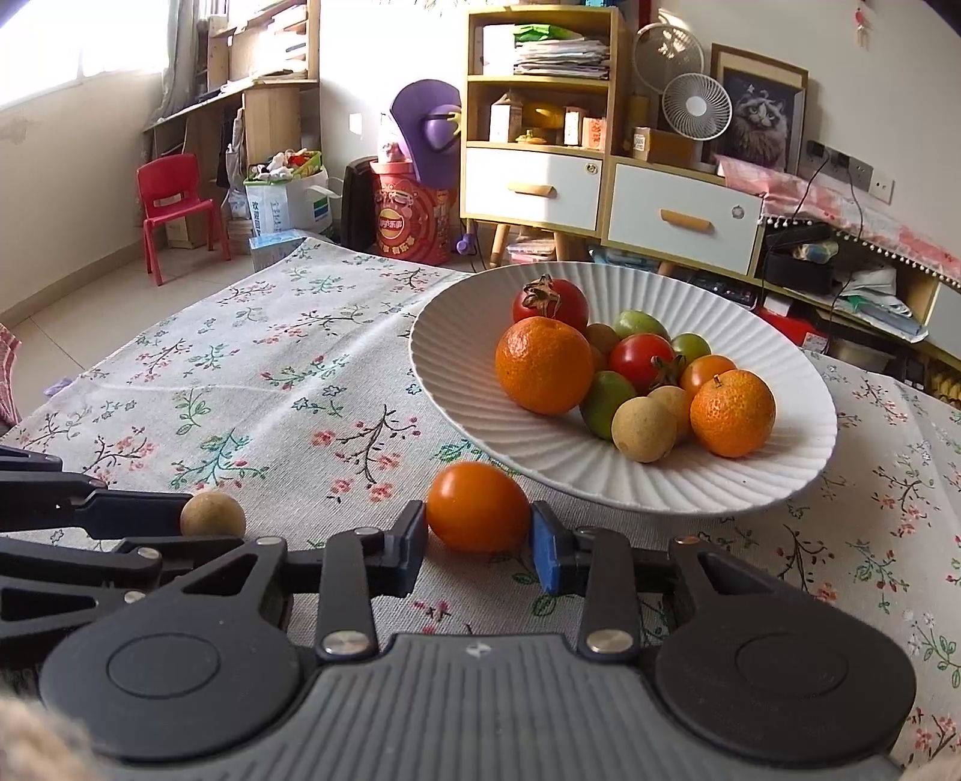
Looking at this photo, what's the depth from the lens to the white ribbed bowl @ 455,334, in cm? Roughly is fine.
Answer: 22 centimeters
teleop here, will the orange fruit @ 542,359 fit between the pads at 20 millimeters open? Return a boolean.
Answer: False
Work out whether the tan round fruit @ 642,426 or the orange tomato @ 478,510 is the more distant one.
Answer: The tan round fruit
